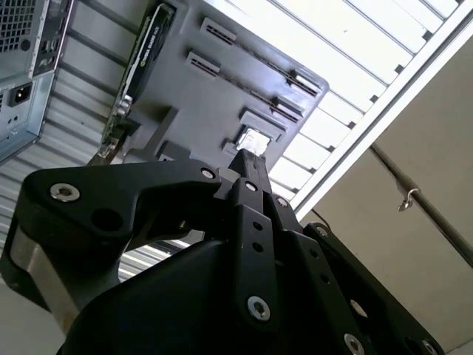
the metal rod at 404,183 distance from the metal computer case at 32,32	585 millimeters
